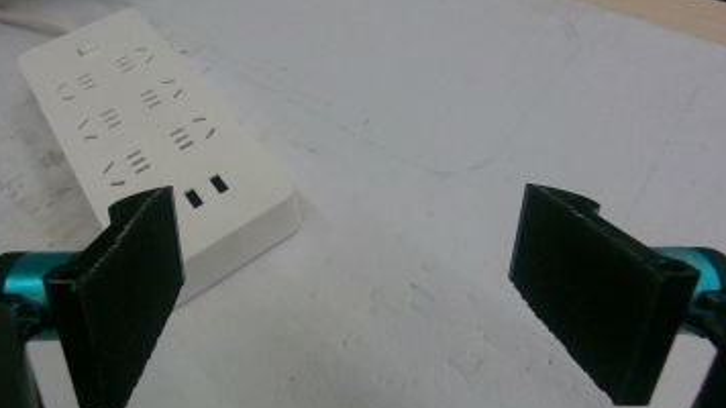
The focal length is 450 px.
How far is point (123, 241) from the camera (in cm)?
8.3
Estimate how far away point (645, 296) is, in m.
0.071
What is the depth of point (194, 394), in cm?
19.1
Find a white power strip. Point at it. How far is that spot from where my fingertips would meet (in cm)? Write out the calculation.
Where the fingertips would meet: at (346, 262), depth ≈ 11.2 cm
White power strip: at (147, 131), depth ≈ 24.1 cm
Ahead = object depth - fingertip depth = 24.1 - 11.2 = 12.9 cm
Right of the fingertips ≈ -9.8 cm
Down from the fingertips ≈ -6.3 cm
Distance = √(ahead² + right² + down²) = √(12.9² + (-9.8)² + (-6.3)²) = 17.4 cm
